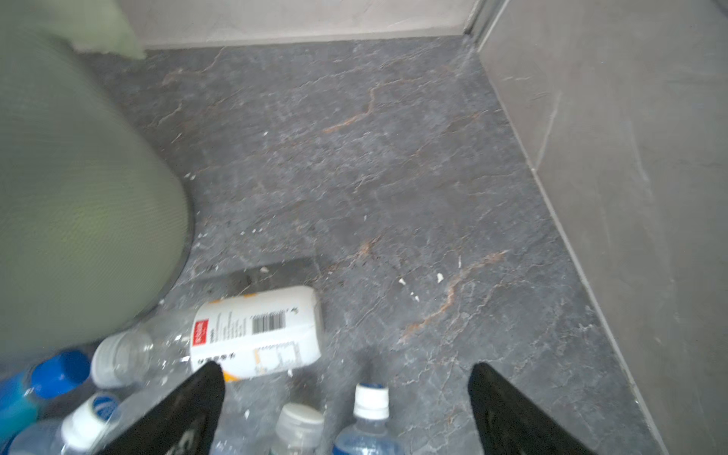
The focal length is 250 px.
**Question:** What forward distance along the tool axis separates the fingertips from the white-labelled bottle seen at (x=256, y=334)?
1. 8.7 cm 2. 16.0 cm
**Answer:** 1

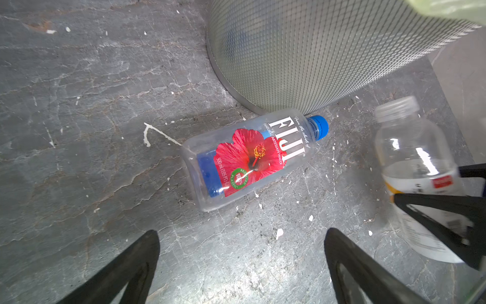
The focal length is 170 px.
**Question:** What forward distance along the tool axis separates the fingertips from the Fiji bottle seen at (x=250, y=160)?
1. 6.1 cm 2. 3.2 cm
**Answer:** 1

